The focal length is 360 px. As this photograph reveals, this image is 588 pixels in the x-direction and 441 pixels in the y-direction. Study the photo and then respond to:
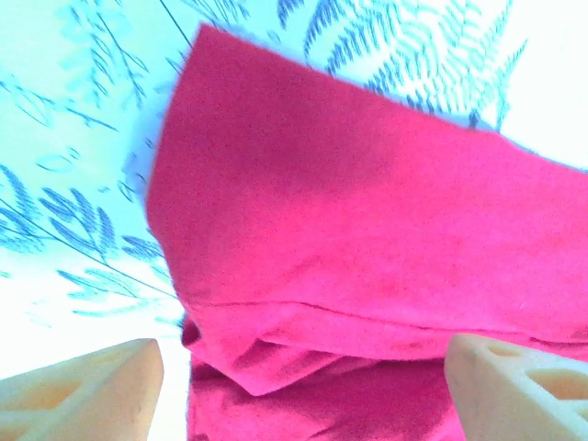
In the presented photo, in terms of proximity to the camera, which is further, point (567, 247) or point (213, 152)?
point (567, 247)

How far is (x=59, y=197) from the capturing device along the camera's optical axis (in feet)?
0.366

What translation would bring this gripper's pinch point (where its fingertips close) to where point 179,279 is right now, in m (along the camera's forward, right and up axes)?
(0.032, -0.043, 0.014)

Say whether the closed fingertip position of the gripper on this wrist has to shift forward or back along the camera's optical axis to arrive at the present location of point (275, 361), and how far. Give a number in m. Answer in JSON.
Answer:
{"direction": "forward", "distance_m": 0.048}

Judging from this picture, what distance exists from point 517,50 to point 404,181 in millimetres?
96

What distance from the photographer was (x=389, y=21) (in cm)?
14.8

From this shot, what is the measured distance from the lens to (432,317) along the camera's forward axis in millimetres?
175

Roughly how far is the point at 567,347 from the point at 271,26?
0.834 feet

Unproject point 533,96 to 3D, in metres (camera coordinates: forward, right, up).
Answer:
(0.186, 0.124, 0.066)

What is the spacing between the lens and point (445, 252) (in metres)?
0.173

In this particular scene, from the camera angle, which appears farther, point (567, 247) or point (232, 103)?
point (567, 247)

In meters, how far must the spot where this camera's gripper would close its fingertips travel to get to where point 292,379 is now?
0.059

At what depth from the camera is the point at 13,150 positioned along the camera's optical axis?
10.6cm

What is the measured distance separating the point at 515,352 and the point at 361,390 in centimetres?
9.4

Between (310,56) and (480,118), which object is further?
(480,118)

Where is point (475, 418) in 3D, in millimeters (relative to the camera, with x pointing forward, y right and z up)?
(81, 41, -45)

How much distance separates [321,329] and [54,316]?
97 millimetres

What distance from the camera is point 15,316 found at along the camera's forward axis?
11.1 cm

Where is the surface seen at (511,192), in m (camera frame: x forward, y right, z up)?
(0.183, 0.110, 0.015)

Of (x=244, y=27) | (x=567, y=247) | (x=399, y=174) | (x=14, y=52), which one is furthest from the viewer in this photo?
(x=567, y=247)

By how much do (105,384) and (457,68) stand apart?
0.180m

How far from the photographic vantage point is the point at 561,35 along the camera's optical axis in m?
0.188

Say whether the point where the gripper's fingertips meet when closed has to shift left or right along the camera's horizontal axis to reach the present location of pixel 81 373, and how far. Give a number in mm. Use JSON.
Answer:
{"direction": "left", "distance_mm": 46}

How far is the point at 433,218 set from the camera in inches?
6.53

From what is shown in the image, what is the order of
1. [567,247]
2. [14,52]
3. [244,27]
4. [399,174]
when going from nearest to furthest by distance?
[14,52] < [244,27] < [399,174] < [567,247]

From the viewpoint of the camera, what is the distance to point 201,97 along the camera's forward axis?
0.123 meters

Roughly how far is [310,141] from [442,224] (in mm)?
77
